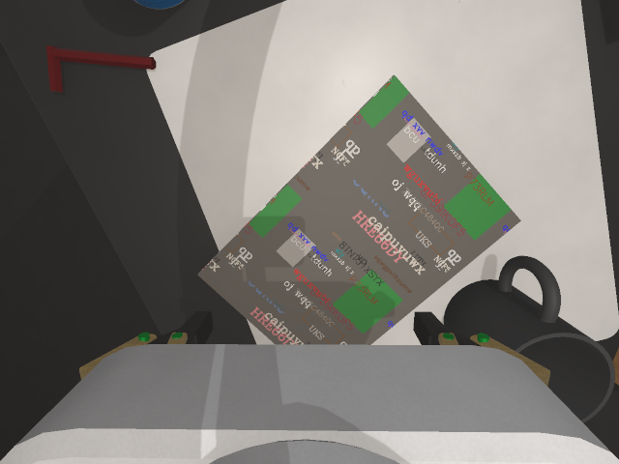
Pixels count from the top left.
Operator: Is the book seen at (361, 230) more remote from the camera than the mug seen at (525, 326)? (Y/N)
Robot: Y.
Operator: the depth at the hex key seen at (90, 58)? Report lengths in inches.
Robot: Roughly 9.9 in from the viewpoint.
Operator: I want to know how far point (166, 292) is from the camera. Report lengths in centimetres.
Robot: Its depth is about 30.6 cm.
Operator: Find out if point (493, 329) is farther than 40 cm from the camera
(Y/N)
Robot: N.
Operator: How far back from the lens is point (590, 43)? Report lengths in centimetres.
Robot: Somewhere near 24.7 cm.
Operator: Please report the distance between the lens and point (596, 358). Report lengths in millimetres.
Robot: Somewhere near 219 mm.
